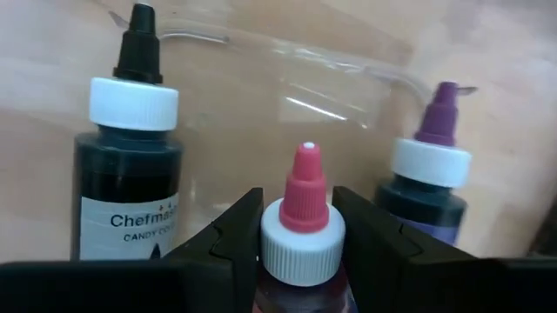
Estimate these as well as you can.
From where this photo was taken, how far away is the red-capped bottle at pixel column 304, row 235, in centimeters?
approx. 8.3 cm
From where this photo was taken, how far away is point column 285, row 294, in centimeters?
approx. 8.5 cm
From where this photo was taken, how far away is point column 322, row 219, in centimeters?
approx. 8.4 cm
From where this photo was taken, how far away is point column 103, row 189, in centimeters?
approx. 8.9 cm
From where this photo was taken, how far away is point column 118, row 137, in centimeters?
approx. 9.1 cm
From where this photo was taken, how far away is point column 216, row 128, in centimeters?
approx. 12.5 cm
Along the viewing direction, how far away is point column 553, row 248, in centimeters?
approx. 15.7 cm
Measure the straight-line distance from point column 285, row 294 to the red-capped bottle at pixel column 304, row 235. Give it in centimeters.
approx. 2.0 cm
